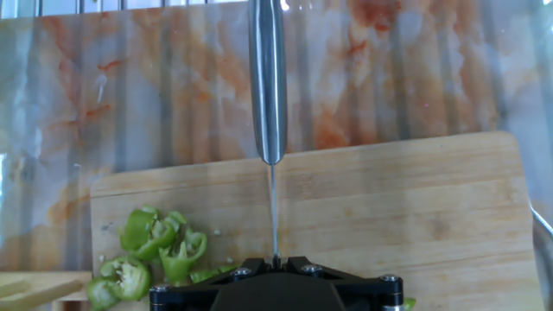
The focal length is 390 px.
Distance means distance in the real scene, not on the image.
* **point (116, 210) / point (90, 43) distance:** 15.7 cm
* **estimated depth of point (15, 209):** 33.3 cm
* **point (90, 43) z-depth:** 35.4 cm
* **spatial distance point (15, 209) to point (280, 195):** 22.7 cm
* **point (146, 92) depth estimate:** 34.3 cm
